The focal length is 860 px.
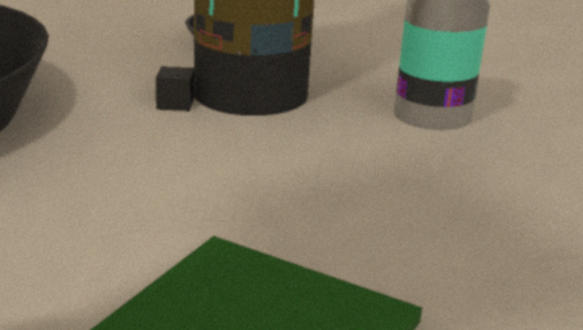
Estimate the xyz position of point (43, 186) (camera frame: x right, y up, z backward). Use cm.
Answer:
(-13.1, -1.1, -44.6)

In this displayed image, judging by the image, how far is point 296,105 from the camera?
559 mm

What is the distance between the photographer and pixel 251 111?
1.786ft

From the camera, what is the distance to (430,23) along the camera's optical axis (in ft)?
1.684

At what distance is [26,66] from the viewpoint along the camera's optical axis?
1.577 feet

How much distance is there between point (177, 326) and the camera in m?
0.332

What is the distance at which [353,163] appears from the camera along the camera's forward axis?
0.490 metres

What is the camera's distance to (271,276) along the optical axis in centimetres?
36.8

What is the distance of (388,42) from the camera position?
69.3 centimetres

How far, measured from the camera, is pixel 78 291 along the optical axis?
1.185 feet
